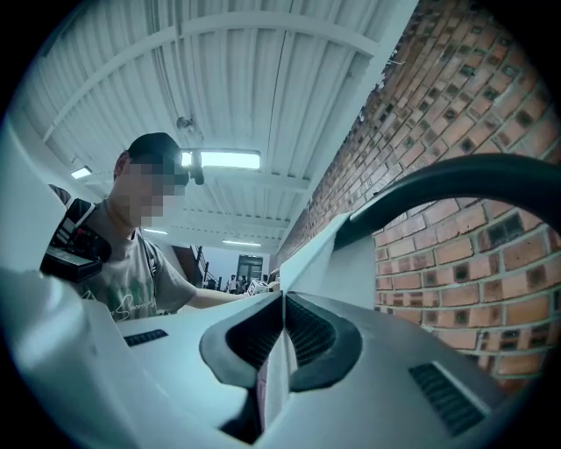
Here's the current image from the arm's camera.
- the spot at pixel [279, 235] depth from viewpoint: 161.1 in
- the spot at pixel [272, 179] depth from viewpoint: 70.5 in
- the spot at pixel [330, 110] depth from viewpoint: 38.2 in
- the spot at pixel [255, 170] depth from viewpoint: 69.6 in
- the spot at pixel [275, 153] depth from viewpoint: 58.5 in
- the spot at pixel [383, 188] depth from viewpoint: 19.4 in
